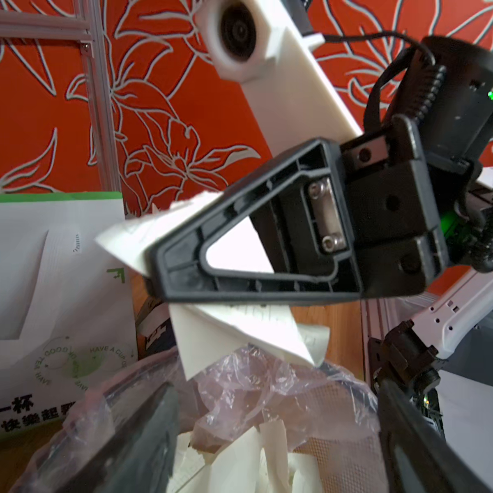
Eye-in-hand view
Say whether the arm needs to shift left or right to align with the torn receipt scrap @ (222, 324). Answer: Confirmed: left.
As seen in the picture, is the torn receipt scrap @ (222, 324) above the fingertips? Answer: Yes.
